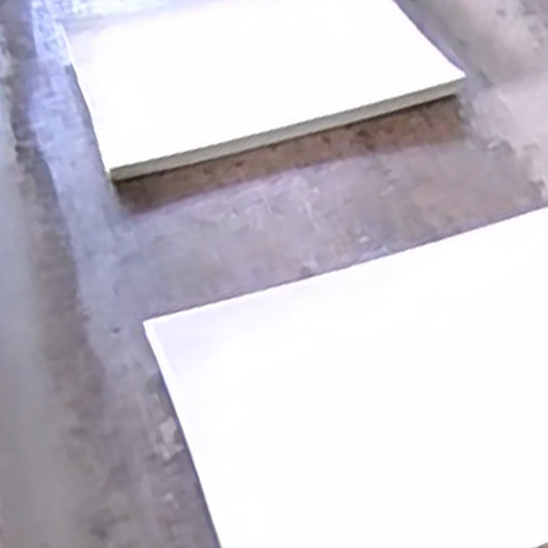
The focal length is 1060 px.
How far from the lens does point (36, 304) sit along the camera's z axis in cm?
66.8

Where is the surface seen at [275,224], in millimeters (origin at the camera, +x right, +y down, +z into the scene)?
(1, -33, 698)

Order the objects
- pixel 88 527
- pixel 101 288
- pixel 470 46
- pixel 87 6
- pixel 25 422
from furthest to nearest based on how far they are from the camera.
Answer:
pixel 87 6 → pixel 470 46 → pixel 101 288 → pixel 25 422 → pixel 88 527

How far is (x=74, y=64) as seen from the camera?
873 mm

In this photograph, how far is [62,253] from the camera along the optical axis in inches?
27.63

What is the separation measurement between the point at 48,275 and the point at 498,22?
0.43 meters

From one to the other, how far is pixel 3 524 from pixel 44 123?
1.200ft

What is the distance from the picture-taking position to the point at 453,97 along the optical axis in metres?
0.78

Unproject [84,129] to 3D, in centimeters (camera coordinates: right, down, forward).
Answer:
(-14.3, -10.9, 80.1)

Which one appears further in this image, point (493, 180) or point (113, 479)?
point (493, 180)

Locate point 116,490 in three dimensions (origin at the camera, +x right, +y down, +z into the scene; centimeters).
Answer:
(-8.0, 11.0, 55.5)

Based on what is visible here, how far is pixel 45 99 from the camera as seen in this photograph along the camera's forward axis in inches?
33.38

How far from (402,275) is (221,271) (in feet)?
0.40

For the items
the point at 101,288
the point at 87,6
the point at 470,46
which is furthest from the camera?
the point at 87,6

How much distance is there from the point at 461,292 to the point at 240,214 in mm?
176

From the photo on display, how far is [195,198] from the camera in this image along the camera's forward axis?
2.422 feet

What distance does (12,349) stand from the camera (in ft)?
2.11

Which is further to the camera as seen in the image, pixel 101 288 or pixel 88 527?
pixel 101 288

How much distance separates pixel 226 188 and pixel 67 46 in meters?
0.25

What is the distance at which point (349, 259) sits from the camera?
0.66 m

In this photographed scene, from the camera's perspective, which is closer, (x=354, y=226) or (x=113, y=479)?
(x=113, y=479)

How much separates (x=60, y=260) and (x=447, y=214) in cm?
25.3

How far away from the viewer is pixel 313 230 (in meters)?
0.69
